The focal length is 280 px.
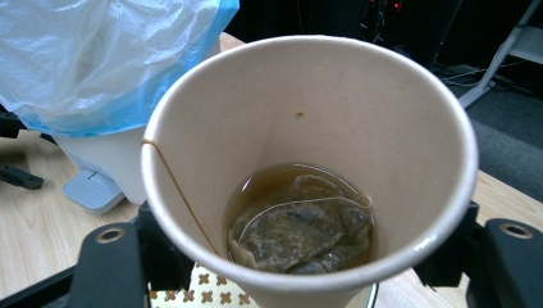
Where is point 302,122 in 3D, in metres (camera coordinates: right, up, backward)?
(0.013, 0.013, -0.115)

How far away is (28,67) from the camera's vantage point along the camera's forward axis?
0.608 ft

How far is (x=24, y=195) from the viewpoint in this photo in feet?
1.12

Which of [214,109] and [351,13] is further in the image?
[351,13]

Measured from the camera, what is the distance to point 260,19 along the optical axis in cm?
159.9

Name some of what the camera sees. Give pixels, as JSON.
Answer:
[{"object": "wet tea bag", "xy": [301, 234]}]

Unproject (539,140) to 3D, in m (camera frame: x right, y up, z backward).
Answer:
(1.348, 0.066, -1.389)

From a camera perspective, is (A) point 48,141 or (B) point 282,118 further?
(A) point 48,141

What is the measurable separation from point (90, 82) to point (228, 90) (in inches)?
6.25

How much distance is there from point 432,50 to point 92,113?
1728 mm

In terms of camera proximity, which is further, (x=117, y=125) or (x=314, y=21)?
(x=314, y=21)

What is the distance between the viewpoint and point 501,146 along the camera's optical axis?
1.36 meters

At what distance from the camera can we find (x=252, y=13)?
158.0 centimetres

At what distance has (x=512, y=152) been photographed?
1333mm

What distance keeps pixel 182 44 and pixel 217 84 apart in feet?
0.46

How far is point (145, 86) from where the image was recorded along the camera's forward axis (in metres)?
0.20

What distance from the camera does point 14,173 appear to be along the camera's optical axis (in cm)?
33.0
